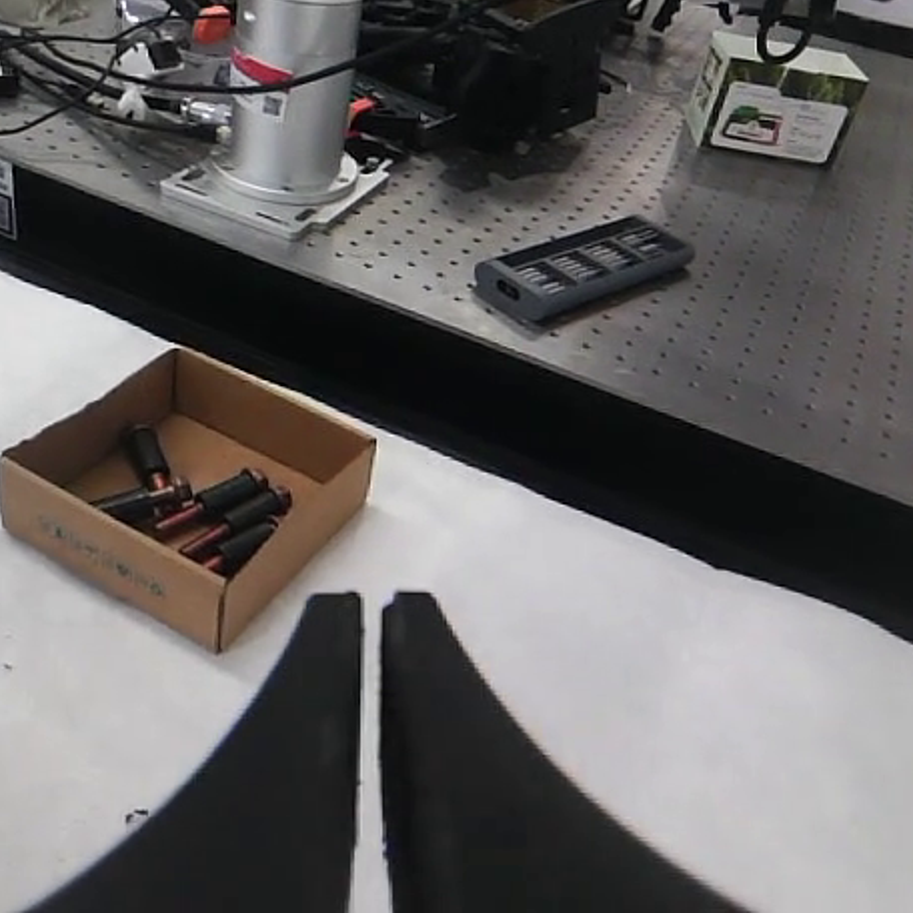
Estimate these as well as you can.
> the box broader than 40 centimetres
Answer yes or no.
no
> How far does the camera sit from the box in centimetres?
about 49.5 centimetres
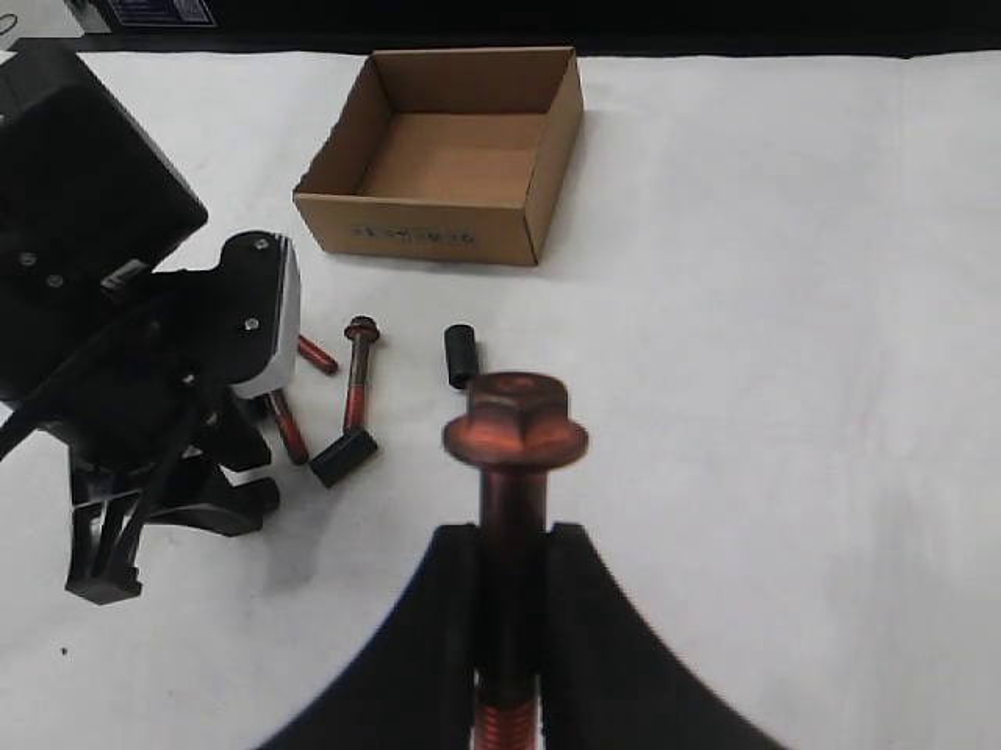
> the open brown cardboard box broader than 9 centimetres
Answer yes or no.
yes
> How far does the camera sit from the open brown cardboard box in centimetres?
about 46.5 centimetres
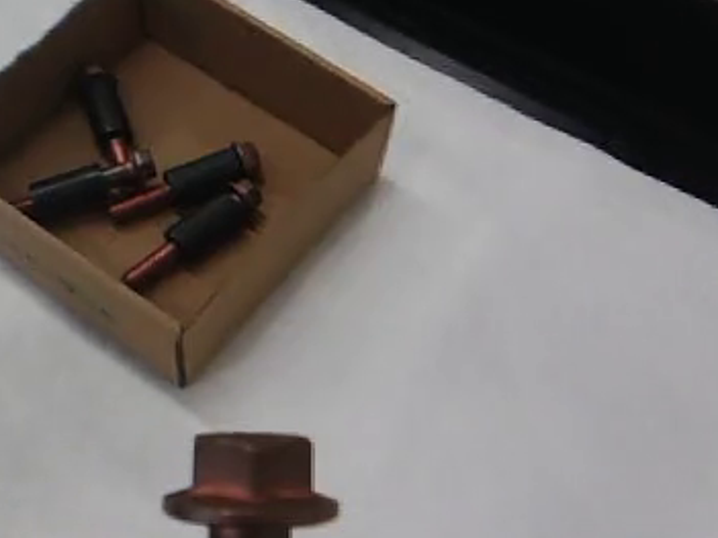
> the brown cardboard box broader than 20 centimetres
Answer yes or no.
no
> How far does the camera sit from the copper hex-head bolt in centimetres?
about 10.8 centimetres
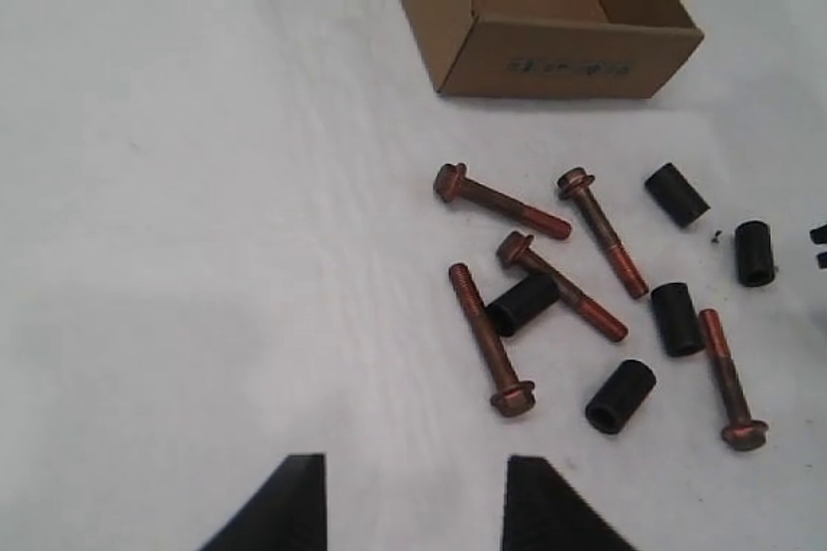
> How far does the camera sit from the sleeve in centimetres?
about 39.9 centimetres
